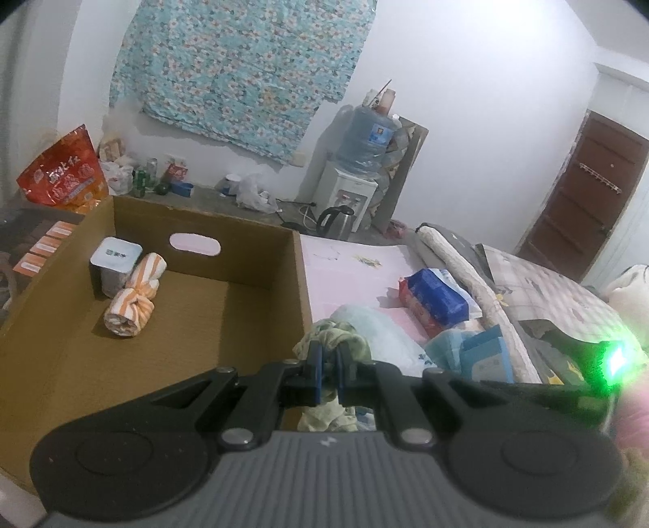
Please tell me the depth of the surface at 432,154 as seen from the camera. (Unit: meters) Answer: roughly 1.821m
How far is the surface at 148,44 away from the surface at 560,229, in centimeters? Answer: roughly 328.5cm
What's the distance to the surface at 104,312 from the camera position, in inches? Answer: roughly 12.8in
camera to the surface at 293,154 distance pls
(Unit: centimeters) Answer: roughly 172.1cm
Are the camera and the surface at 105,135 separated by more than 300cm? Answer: no
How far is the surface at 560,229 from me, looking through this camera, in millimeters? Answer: roughly 2065mm
